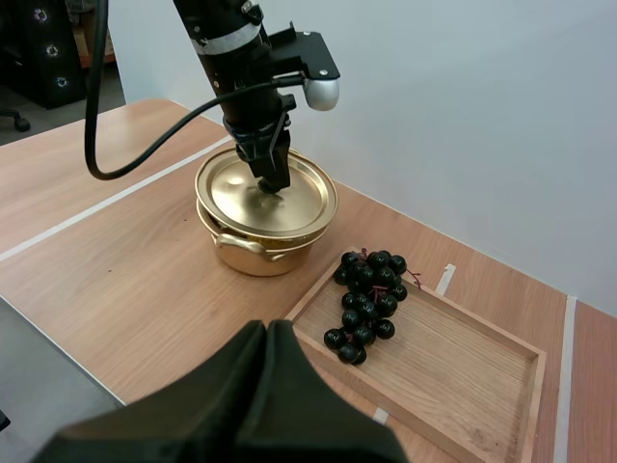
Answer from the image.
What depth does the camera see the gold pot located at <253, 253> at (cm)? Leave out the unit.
40.2
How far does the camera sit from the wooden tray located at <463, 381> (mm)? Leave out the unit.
397
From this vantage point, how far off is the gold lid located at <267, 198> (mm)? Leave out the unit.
447
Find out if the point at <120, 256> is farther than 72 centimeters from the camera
No
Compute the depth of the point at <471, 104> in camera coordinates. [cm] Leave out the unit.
46.7
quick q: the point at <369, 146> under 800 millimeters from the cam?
Yes
